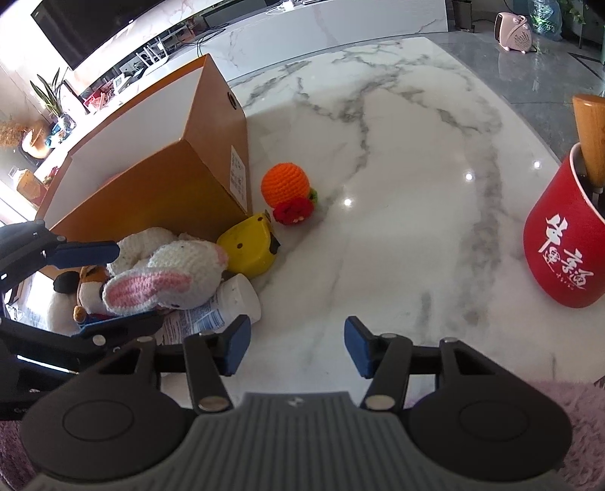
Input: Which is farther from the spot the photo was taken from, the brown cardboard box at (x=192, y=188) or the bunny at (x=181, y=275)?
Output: brown cardboard box
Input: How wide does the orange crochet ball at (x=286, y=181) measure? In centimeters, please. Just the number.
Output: 4.0
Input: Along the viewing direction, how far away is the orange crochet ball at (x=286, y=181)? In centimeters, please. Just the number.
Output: 22.9
